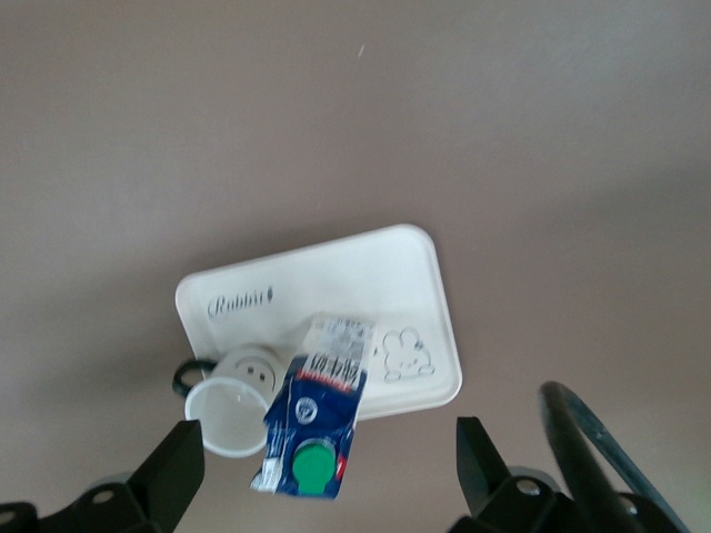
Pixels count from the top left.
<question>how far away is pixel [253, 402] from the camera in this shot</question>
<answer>About 50.8 cm</answer>
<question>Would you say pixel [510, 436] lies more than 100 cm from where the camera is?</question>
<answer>No</answer>
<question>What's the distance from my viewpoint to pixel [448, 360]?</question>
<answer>About 50.0 cm</answer>
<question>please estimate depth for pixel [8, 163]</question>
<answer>About 49.2 cm</answer>
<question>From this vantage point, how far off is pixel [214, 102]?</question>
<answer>About 45.0 cm</answer>
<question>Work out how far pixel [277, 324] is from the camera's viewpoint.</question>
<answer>About 50.8 cm</answer>
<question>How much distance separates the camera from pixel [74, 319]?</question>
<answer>About 54.0 cm</answer>
